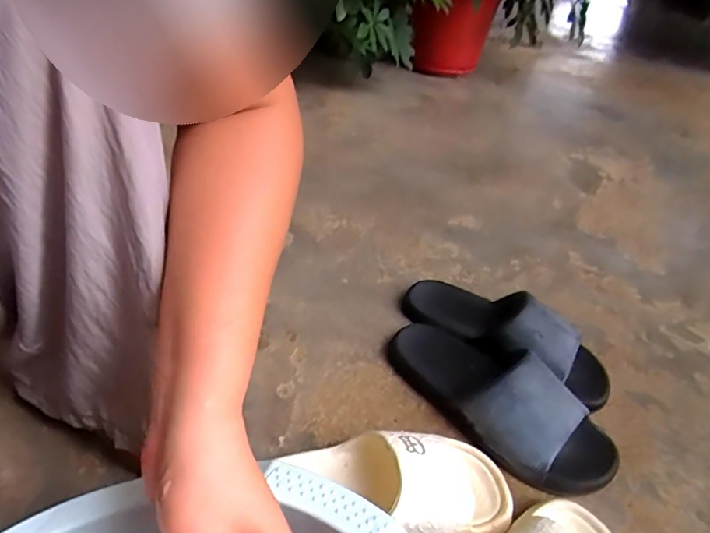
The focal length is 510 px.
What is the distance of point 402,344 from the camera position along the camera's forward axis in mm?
614

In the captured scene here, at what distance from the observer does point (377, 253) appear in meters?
0.79

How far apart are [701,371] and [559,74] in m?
1.31

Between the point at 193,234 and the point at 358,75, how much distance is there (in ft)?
3.64

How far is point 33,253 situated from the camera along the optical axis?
0.31 m

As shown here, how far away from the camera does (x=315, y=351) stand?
617 mm

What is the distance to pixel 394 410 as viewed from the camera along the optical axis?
56.5cm

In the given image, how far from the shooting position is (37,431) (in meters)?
0.51

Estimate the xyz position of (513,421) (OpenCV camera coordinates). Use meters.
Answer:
(0.157, 0.153, 0.500)

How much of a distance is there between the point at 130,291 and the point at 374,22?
100.0cm

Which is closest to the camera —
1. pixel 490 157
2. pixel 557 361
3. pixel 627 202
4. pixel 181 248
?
pixel 181 248

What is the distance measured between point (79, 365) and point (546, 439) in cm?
42.1

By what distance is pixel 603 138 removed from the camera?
4.142ft

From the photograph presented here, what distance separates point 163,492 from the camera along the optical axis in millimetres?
248

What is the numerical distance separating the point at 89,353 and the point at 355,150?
79.7cm

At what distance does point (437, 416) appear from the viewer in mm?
560

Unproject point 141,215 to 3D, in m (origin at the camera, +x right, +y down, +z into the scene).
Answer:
(-0.124, -0.030, 0.294)

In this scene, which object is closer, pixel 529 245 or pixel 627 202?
pixel 529 245

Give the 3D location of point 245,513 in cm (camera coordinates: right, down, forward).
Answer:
(-5.6, 12.5, 25.7)

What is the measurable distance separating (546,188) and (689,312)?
0.38m

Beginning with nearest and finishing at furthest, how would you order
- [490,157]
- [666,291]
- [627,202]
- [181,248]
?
[181,248]
[666,291]
[627,202]
[490,157]

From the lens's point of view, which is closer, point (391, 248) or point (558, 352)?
point (558, 352)

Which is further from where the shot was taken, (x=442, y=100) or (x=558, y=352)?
(x=442, y=100)
